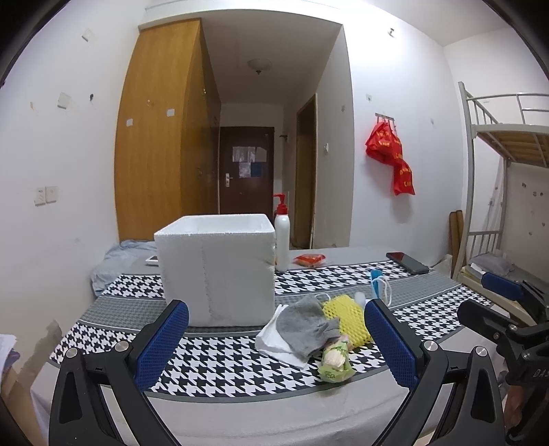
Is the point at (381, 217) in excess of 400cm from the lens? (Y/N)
N.
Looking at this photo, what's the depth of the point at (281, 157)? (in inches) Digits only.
152.4
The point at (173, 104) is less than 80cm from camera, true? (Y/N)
N.
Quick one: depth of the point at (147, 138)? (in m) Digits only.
1.228
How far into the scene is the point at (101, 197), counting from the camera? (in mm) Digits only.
1099
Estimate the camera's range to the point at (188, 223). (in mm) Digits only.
406
